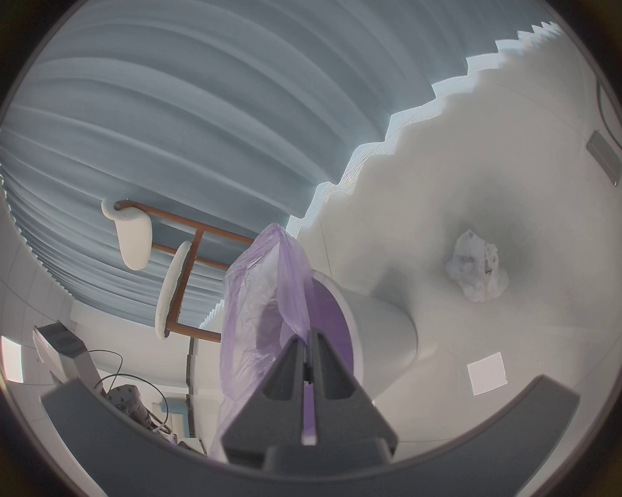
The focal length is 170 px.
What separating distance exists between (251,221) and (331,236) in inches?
15.21

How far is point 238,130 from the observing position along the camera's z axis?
470 millimetres

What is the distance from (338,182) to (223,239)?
63.9cm

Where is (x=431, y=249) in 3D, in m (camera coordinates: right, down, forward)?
(0.264, 0.001, 0.314)

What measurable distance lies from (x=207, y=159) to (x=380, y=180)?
1.921 feet

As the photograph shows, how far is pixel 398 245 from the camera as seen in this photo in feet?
1.257

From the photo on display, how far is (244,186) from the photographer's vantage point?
56.4cm

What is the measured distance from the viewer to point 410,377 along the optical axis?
0.824 ft

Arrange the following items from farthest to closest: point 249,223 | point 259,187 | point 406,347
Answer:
point 249,223, point 259,187, point 406,347

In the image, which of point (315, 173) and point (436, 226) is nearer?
point (436, 226)

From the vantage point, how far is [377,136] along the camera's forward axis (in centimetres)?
47.9

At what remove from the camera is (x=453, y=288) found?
255mm

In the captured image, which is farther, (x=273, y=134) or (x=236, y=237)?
(x=236, y=237)

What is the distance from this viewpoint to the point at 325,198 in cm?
71.6

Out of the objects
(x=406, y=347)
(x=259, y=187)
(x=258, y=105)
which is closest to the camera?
(x=406, y=347)

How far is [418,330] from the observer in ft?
0.919

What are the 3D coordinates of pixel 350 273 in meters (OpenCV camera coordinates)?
(0.117, 0.071, 0.475)

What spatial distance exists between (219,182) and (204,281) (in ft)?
2.607

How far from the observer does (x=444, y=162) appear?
0.330m

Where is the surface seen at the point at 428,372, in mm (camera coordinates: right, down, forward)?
(226, 238, 230)

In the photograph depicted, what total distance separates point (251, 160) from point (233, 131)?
12.1cm

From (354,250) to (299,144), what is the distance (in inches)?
15.02

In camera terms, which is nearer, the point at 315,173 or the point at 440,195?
the point at 440,195
